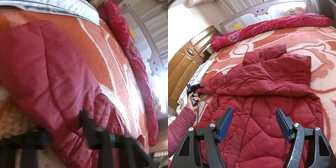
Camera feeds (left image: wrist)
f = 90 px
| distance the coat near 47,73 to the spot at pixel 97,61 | 187 mm |
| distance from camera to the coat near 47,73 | 94 mm |
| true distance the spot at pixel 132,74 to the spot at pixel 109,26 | 448 mm |
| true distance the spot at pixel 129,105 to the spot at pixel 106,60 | 217 mm |
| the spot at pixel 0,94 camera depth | 69 mm |
